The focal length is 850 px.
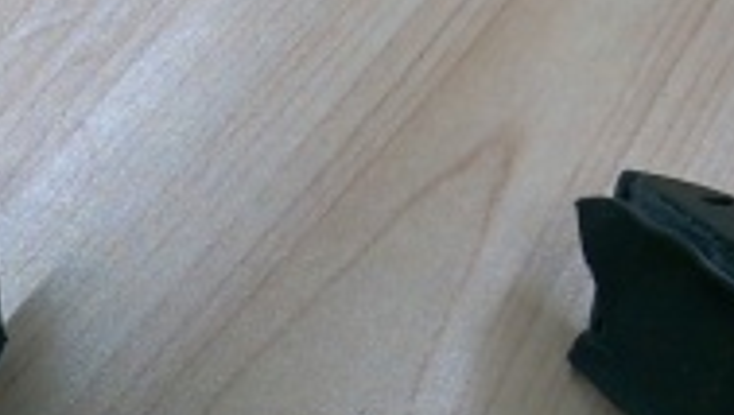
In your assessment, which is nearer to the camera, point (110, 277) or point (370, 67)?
point (110, 277)

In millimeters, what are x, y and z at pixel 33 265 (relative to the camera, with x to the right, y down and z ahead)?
(-42, 7, 101)

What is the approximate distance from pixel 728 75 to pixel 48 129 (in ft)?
0.318

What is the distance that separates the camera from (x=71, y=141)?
0.363 ft

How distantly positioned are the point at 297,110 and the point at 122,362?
0.043 metres

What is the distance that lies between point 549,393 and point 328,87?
1.99 inches

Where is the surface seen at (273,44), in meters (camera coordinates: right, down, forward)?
(-0.014, -0.024, 0.123)

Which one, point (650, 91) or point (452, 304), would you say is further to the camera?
point (650, 91)

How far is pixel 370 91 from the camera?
121mm

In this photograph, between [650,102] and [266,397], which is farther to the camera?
[650,102]

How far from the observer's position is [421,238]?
11.1cm

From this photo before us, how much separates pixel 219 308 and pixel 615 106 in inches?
2.49

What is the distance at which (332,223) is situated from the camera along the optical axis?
4.34 inches

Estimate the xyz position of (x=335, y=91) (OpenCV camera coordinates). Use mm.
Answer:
(-5, -16, 120)

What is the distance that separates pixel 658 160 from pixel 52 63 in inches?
3.35

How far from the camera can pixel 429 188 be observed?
0.115 metres

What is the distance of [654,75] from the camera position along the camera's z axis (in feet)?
0.425

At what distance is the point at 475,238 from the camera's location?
112 millimetres

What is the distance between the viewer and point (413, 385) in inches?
3.99

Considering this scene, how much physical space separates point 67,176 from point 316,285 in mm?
36

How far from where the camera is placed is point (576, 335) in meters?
0.108
